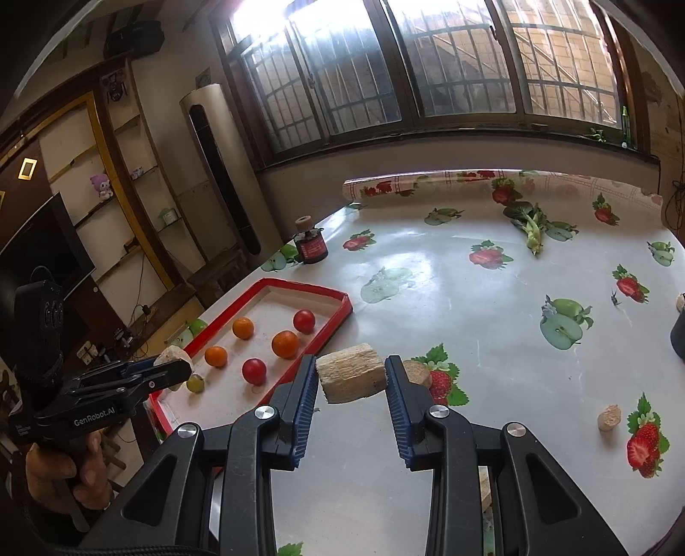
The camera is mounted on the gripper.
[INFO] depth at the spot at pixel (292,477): 206 millimeters
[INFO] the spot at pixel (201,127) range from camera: 1406 millimeters
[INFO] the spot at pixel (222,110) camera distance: 1441 millimeters
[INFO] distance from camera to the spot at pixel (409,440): 66 millimeters
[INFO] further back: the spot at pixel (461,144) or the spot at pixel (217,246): the spot at pixel (217,246)
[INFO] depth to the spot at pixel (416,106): 1174 millimeters
